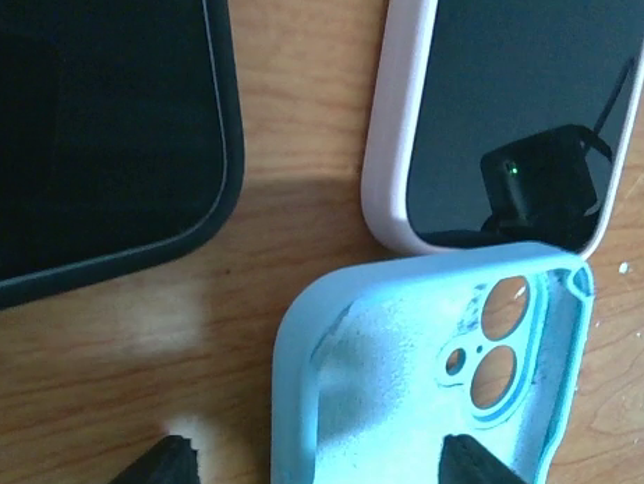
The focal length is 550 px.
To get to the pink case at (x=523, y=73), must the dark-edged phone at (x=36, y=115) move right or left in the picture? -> right
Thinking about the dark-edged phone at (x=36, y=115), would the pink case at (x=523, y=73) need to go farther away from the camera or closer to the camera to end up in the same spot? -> closer
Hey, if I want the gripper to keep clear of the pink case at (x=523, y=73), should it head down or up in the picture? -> down
